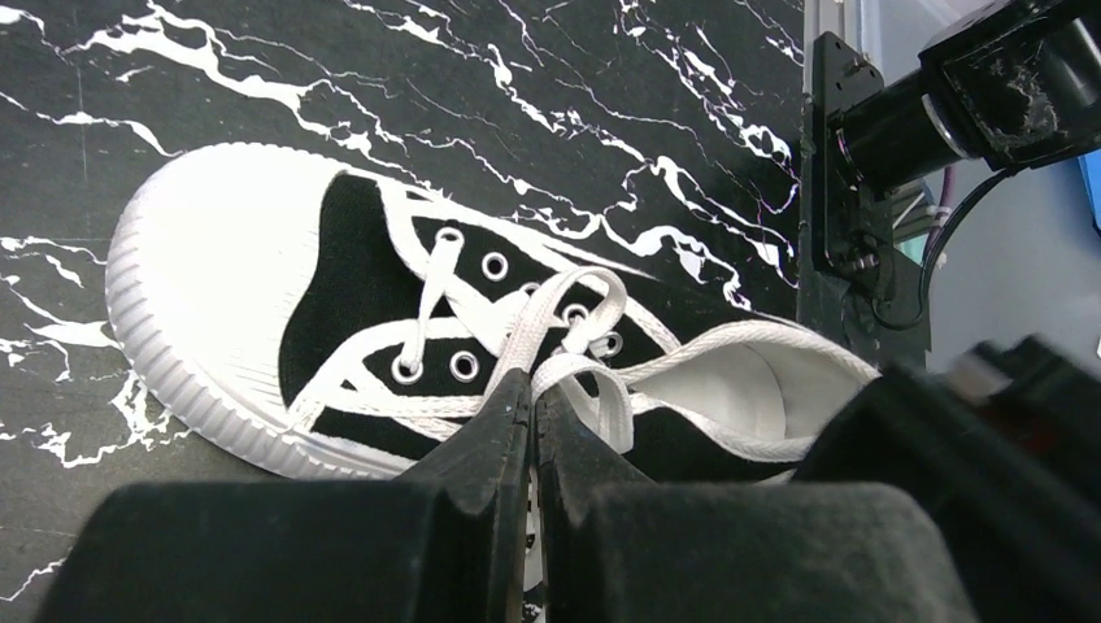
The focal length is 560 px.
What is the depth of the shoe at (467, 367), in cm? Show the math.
Actual span: about 19.8 cm
Endpoints: (109, 254), (782, 467)
Span in pixels = sqrt((782 - 109)^2 + (467 - 254)^2) = 706 px
Depth = focal length * actual span / span in pixels = 560 * 19.8 / 706 = 15.7 cm
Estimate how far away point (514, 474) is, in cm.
8.3
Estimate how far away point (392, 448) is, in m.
0.15
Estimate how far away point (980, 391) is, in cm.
10.6
